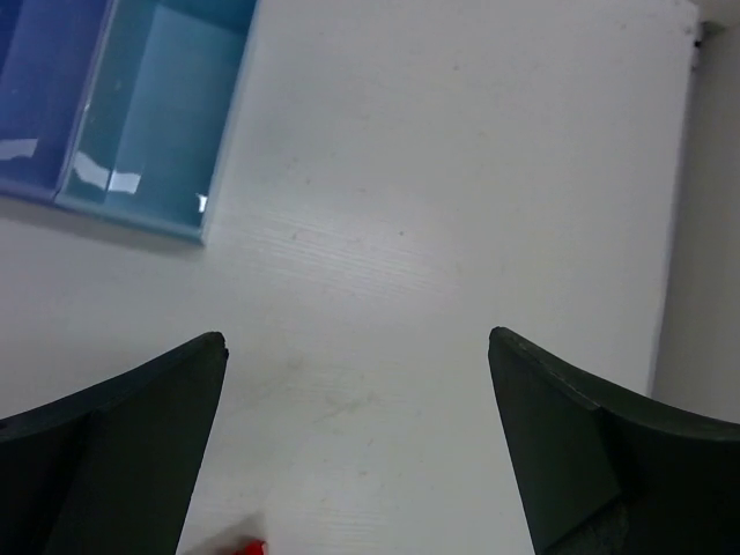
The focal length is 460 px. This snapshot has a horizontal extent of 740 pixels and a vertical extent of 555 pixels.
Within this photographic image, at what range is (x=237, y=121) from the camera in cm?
33.6

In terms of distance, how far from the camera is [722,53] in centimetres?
50.8

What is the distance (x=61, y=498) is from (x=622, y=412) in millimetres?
94

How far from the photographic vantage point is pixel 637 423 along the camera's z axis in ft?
0.235

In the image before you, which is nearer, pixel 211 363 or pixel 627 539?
pixel 627 539

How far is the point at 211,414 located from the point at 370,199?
25.8 centimetres

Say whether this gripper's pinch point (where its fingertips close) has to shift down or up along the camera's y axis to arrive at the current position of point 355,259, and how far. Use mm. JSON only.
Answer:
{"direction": "up", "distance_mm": 36}

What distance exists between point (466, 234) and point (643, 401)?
0.315 m

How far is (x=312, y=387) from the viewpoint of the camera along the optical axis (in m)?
0.349

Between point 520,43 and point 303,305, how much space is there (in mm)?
310

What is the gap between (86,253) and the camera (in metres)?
0.304

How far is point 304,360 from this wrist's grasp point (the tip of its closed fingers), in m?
0.208

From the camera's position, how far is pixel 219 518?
326 mm

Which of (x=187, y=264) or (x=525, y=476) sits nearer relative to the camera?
(x=525, y=476)

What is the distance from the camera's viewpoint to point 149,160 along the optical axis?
0.314 m

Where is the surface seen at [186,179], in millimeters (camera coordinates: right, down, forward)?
(-131, -71, 321)

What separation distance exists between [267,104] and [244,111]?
0.72 inches

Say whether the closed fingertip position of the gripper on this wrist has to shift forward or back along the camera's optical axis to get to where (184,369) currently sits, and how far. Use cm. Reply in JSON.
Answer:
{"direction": "back", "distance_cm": 3.2}

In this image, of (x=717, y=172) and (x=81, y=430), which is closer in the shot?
(x=81, y=430)

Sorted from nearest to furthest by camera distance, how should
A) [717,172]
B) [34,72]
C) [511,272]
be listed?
[34,72] → [511,272] → [717,172]

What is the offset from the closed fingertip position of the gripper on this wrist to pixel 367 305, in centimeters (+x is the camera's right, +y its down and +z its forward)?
(0.1, 0.1, 21.5)

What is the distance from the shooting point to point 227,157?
1.084 ft

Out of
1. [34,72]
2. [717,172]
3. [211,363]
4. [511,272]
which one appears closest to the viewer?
[211,363]

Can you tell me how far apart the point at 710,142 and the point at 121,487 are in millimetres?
617

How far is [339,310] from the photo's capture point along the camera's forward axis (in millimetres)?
357

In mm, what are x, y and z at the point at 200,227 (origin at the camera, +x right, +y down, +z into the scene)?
(-97, -30, 257)

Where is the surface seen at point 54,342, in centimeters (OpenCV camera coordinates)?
(-20.9, 4.1, 29.7)
